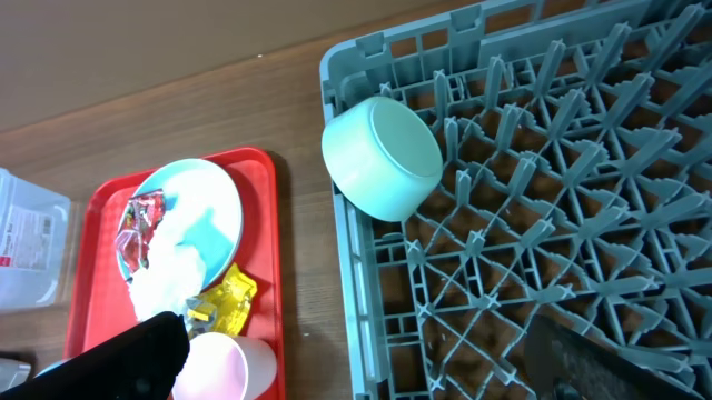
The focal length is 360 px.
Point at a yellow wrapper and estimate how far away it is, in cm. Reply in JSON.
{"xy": [230, 295], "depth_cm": 40.8}
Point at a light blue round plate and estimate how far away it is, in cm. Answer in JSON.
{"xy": [196, 183], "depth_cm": 48.0}
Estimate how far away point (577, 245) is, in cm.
33.1
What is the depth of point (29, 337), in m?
0.49
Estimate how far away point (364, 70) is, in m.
0.40
